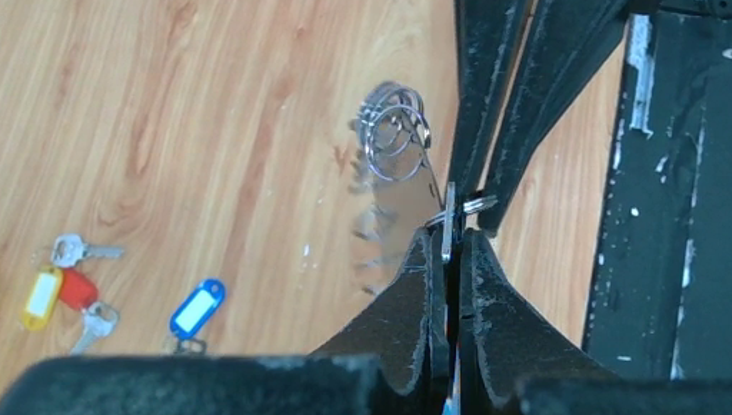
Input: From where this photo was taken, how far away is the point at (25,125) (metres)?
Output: About 0.535 metres.
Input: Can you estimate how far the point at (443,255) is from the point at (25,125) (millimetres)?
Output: About 505 millimetres.
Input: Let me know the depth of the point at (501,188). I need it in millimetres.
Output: About 148 millimetres.
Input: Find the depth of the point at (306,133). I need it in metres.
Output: About 0.494 metres.
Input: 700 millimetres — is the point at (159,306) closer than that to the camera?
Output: Yes.
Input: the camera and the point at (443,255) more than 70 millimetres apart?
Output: Yes.
